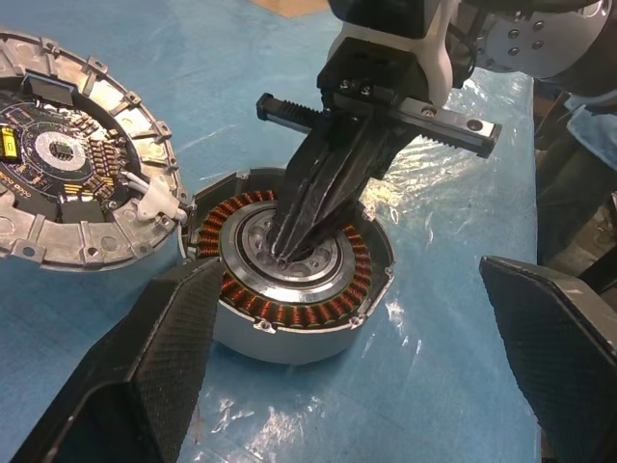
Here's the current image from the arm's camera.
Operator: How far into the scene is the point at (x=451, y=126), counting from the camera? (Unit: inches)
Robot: 6.1
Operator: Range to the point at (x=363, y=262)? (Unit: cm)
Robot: 16.7
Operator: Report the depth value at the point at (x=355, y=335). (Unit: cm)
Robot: 15.4
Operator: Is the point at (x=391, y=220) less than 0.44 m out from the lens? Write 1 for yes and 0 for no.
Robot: 1
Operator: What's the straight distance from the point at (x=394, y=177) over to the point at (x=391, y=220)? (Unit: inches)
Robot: 2.2
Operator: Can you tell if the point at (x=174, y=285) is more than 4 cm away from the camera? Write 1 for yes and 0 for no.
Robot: 1
